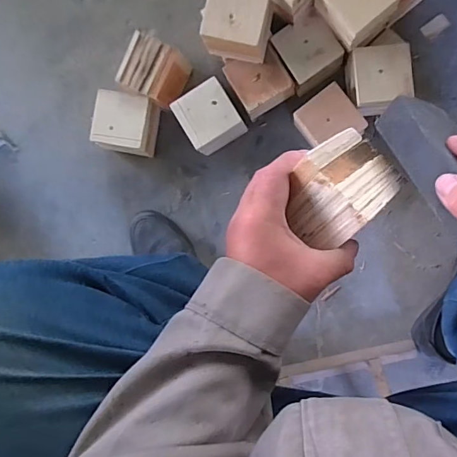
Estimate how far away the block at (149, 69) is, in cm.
77.7
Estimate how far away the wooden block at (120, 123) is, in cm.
77.6
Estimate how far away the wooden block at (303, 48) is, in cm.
74.3
